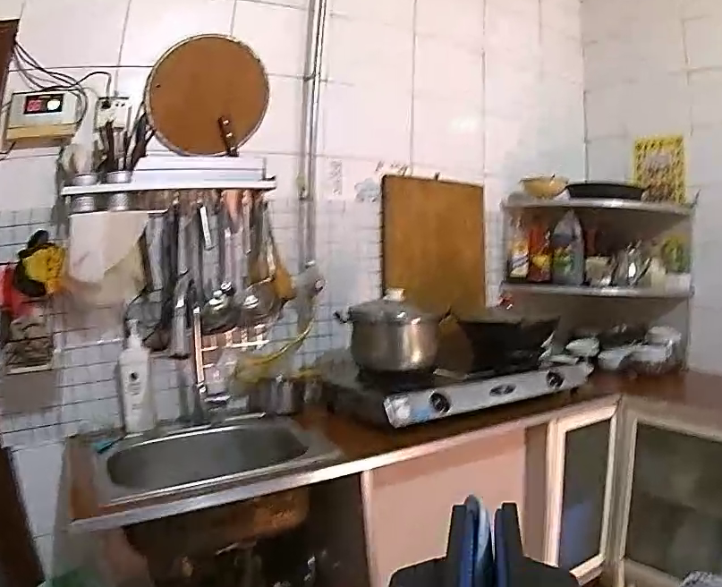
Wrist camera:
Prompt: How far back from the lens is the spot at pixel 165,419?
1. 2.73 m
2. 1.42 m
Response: 2

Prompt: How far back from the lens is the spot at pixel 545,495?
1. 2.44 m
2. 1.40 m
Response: 2

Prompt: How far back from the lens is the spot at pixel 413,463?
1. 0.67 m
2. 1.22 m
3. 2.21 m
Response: 2

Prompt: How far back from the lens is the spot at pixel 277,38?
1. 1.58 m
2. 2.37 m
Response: 1

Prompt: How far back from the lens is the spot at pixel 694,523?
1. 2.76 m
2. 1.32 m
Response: 2

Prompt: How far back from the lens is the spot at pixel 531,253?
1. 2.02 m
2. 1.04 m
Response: 1

